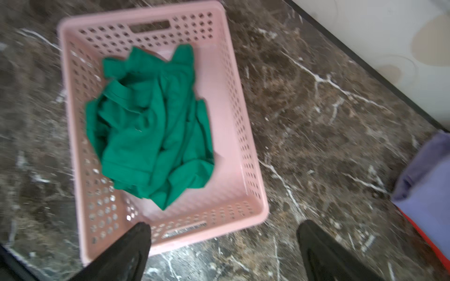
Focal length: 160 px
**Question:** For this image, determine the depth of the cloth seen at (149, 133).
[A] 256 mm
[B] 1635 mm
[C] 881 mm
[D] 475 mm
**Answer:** A

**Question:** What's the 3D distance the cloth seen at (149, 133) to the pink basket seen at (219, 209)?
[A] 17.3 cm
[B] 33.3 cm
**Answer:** A

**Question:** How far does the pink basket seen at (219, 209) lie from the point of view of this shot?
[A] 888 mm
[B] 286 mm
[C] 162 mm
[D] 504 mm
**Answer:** B

